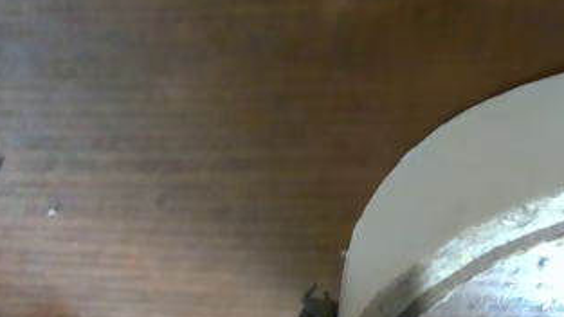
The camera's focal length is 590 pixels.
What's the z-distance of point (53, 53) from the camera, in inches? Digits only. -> 3.5
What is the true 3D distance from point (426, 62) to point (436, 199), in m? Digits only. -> 0.019
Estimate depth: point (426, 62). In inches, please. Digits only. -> 3.1
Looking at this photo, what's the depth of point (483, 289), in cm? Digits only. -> 9.8
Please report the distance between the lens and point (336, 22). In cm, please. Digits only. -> 7.7
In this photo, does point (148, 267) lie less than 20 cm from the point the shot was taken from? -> yes
